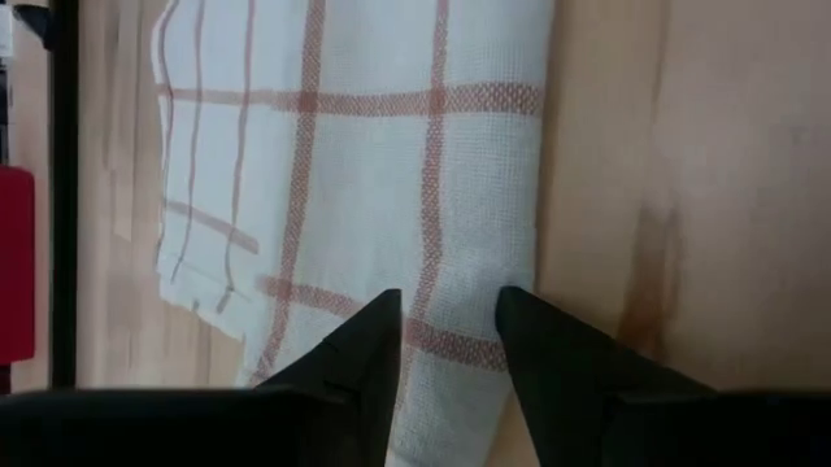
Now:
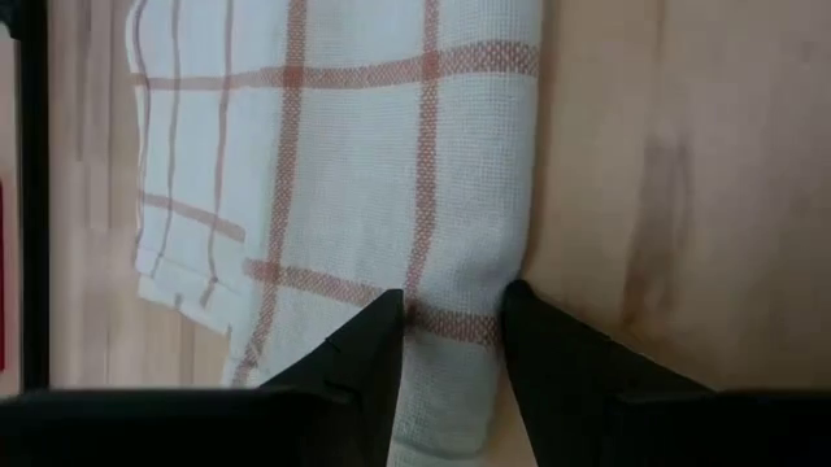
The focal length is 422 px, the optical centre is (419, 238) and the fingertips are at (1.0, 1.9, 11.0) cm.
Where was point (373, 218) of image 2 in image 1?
[382, 243]
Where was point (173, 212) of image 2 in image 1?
[193, 219]
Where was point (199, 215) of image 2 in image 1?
[217, 225]
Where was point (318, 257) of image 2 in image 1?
[330, 277]
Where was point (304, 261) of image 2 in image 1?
[316, 280]
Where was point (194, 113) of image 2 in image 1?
[214, 125]
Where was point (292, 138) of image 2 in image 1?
[306, 161]
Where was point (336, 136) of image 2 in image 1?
[348, 162]
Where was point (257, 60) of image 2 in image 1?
[275, 81]
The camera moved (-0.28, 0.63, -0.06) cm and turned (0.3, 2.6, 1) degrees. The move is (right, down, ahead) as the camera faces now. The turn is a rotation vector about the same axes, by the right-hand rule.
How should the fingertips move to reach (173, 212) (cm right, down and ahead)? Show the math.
Same point in image 1: (193, 219)
Lens distortion: small
Without the rotation = (193, 219) rotated by (-0.3, -2.6, -1) degrees = (167, 225)
Disparity in y = 225 - 212 = 13 px
Pixels from centre = 225 - 238 = -13 px
Depth = (focal length * move down - pixels from centre * move ahead) / disparity = (422 * 0.63 - (-13) * (-0.06)) / 13 = (265.86 - 0.78) / 13 = 265.08 / 13 = 20.4 cm
Right of the camera = (x - centre x) * depth / focal length = (173 - 419) * 20.4 / 422 = -11.9 cm
Down from the camera = (y - centre y) * depth / focal length = (212 - 238) * 20.4 / 422 = -1.3 cm
From the fingertips = (right, down, depth) - fingertips = (-11.9, -1.3, 20.4) - (1.0, 1.9, 11.0) = (-12.9, -3.2, 9.4) cm
Between the fingers? no
